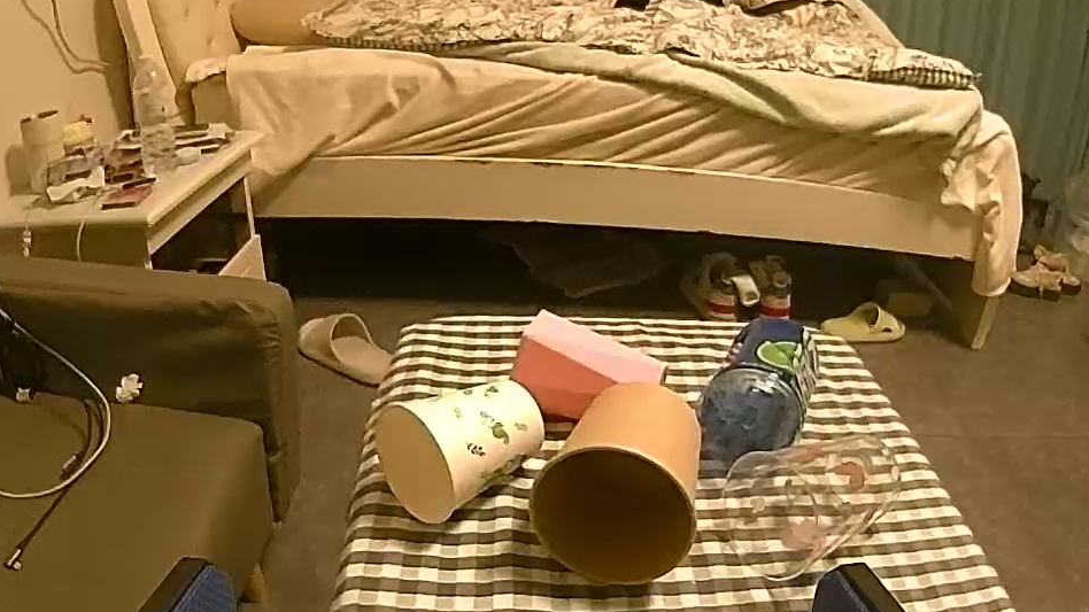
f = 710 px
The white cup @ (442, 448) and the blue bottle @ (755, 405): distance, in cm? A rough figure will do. 20cm
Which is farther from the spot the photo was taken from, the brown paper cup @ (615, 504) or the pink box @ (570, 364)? the pink box
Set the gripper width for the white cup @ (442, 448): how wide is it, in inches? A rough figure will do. 2in
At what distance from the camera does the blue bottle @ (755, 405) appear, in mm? 428mm
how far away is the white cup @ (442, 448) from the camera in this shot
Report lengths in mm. 363mm
